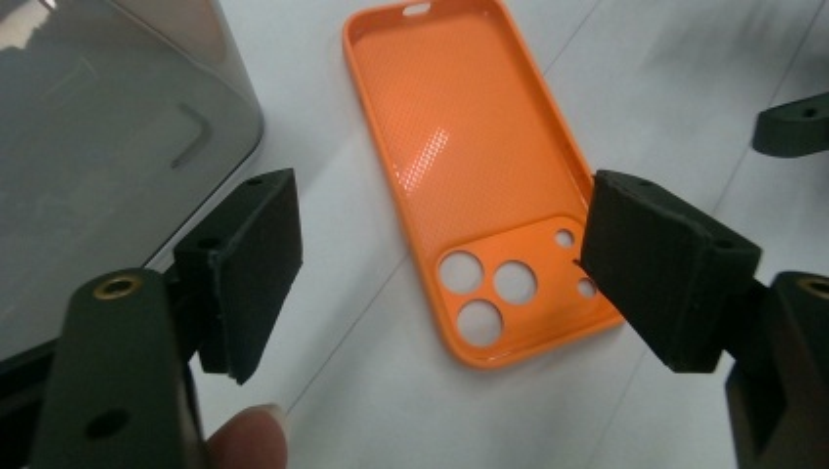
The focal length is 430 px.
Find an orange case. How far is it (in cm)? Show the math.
Pixel: (487, 172)
Edge pixels: (396, 200), (574, 140)
Span in pixels = sqrt((574 - 396)^2 + (200 - 140)^2) = 188 px
Real span ≈ 7.6 cm
Depth = focal length * real span / span in pixels = 430 * 7.6 / 188 = 17.4 cm
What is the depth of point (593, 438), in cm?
14.6
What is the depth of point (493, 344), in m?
0.149
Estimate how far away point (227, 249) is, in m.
0.075
